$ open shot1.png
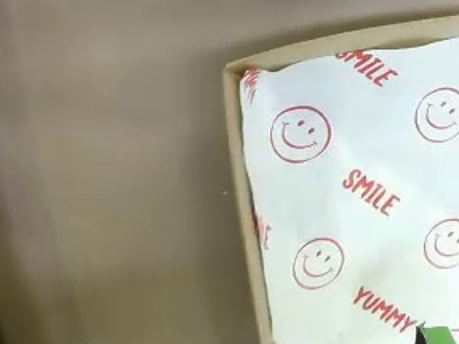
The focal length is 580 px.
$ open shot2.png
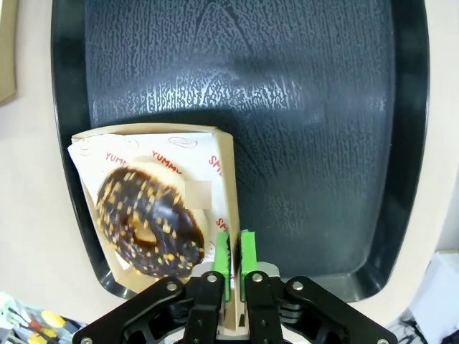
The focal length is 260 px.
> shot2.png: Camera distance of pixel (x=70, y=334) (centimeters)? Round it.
54
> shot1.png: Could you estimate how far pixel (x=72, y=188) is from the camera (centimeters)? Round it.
18
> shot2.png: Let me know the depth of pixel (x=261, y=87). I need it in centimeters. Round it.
18
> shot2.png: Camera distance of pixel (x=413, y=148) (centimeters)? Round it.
17
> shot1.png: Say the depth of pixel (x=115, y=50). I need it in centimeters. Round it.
17
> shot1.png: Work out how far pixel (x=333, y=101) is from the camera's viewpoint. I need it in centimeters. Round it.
17
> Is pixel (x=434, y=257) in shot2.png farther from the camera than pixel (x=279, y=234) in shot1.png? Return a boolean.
True
